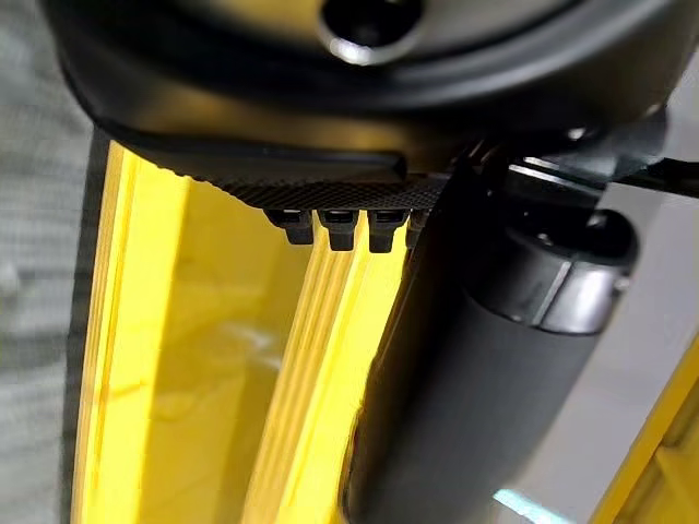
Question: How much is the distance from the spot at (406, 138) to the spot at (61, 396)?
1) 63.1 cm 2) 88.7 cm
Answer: 2

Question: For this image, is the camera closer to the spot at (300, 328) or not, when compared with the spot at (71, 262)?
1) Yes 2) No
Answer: 1

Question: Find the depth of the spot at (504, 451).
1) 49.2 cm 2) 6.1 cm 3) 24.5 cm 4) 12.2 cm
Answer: 2

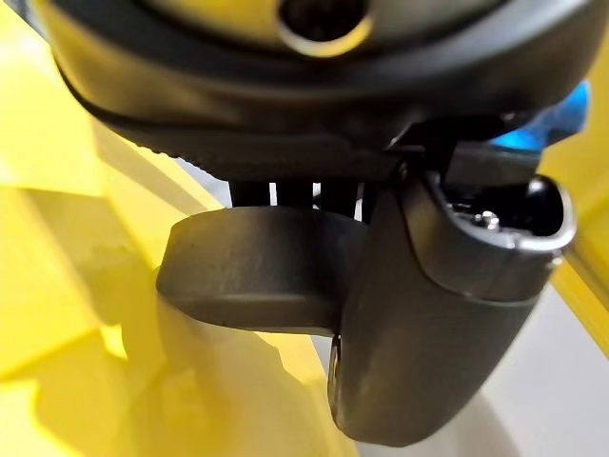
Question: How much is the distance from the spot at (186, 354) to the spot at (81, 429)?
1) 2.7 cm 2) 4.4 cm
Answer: 2

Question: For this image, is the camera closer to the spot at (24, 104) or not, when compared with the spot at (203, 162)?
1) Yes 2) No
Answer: 2

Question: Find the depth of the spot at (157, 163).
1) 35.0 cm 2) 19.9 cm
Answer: 2

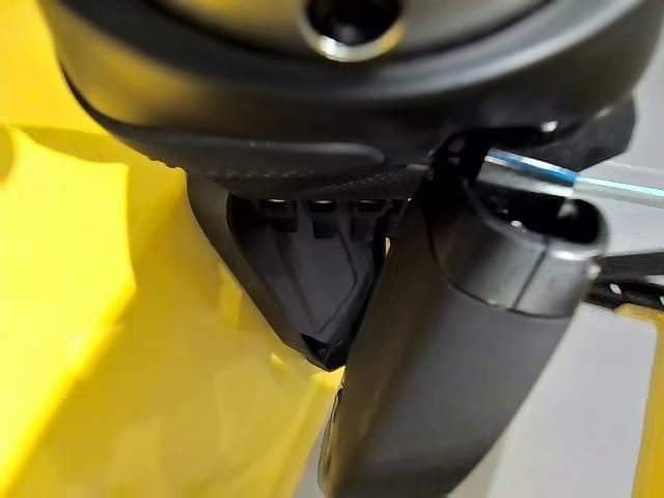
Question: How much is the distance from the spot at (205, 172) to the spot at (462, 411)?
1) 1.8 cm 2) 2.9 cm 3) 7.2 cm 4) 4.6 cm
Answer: 3

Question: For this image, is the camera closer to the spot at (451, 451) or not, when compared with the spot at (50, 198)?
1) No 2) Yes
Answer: 2

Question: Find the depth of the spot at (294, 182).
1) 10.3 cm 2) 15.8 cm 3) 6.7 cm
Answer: 3

